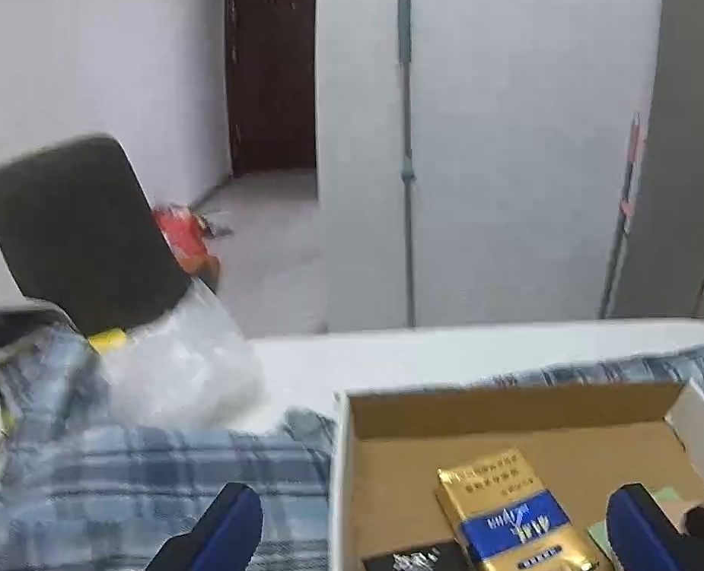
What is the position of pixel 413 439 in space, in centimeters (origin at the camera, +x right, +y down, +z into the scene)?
(3.8, 9.7, 28.2)

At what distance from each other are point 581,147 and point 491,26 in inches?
17.19

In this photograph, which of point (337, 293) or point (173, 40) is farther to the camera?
point (173, 40)

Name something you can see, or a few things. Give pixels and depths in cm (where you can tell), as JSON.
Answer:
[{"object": "mop", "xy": [407, 145], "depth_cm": 125.2}, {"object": "clear plastic bag", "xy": [185, 363]}, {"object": "shallow cardboard box", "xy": [351, 528]}, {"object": "dark chair", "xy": [78, 225], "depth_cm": 74.8}, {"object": "blue plaid cloth", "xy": [78, 492], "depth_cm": 18.7}]

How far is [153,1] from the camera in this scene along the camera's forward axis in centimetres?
237.5

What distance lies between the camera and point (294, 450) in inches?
10.12

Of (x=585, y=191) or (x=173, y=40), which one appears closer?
(x=585, y=191)

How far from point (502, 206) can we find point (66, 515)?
131.8 centimetres

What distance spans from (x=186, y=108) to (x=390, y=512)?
11.253 feet

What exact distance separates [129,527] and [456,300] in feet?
4.41

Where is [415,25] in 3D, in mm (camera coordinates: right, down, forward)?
(137, -709, 1119)

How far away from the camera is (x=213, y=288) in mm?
1179

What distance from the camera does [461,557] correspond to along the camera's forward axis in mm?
189

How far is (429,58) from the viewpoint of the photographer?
115.4 cm

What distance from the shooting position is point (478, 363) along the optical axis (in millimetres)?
369

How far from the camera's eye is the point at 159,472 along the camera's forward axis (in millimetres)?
217

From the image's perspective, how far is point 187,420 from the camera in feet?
0.91

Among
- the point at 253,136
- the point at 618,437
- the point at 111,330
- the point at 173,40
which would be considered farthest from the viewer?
the point at 253,136
